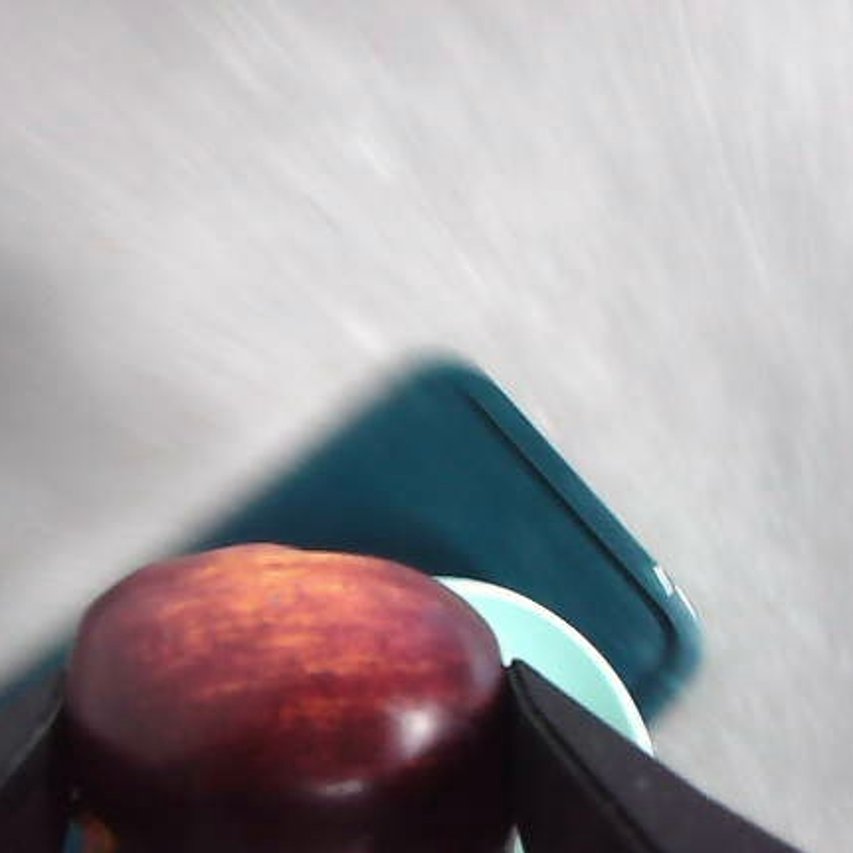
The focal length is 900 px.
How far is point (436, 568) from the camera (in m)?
0.363
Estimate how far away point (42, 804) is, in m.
0.106
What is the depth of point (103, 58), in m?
0.404
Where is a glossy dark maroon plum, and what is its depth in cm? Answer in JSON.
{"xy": [289, 713], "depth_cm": 9.7}
